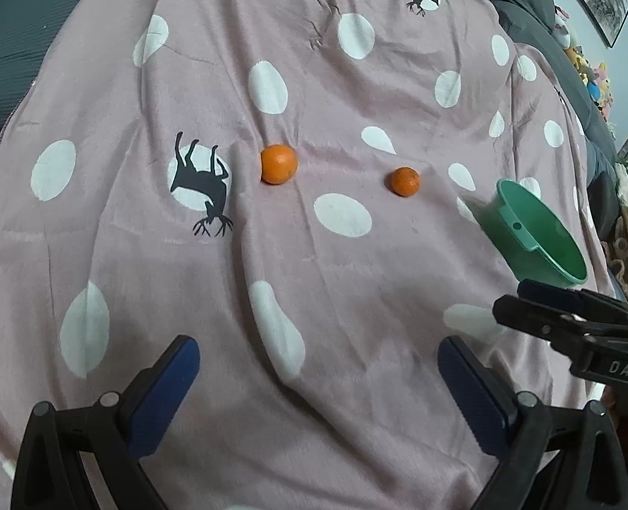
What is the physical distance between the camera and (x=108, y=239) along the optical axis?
17.8 centimetres

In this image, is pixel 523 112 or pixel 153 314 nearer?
pixel 153 314

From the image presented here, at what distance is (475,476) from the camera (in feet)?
0.46

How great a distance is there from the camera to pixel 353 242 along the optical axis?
287 mm

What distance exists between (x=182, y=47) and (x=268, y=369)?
326mm

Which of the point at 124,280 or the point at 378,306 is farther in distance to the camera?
the point at 378,306

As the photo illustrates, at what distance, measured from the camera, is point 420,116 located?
0.42 meters

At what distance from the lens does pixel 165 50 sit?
0.714 ft

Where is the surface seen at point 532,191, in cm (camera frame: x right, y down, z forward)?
(47.9, -14.2, 48.9)

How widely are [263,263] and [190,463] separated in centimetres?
14.3

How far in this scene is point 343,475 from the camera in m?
0.14

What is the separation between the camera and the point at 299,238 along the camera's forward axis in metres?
0.27

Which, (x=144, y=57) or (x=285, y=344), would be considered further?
(x=144, y=57)

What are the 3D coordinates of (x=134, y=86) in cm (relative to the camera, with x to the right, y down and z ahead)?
(-19.4, -18.0, 22.4)

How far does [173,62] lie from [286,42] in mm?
156

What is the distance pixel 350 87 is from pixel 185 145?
0.25m

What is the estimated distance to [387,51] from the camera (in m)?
0.33
